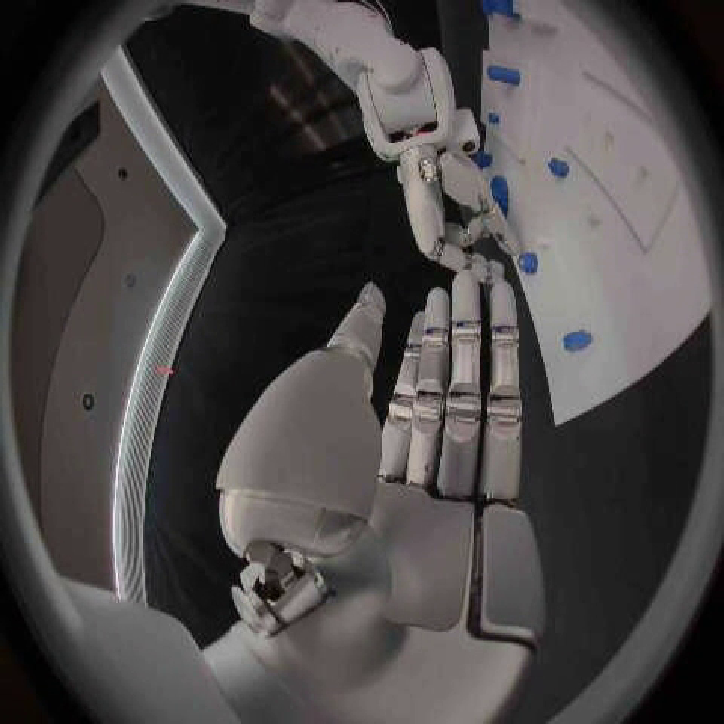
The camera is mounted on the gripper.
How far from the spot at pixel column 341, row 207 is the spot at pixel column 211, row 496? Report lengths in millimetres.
about 1457 mm

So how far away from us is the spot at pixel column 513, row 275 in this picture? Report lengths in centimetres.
about 25.7 cm

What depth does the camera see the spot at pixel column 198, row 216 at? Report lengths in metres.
about 1.134 m

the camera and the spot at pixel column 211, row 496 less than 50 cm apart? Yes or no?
no

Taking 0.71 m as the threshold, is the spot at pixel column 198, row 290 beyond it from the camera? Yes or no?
yes

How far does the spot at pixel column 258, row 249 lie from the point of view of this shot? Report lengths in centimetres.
about 121.2 cm

